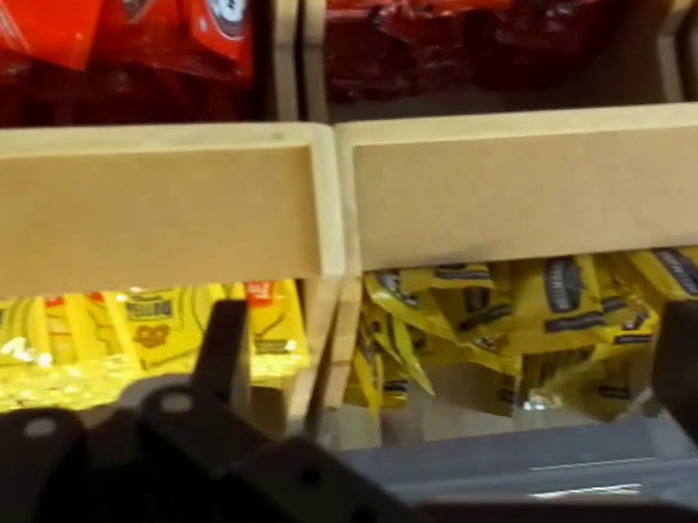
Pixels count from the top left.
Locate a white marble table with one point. There isn't a white marble table in this view.
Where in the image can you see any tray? (571, 182)
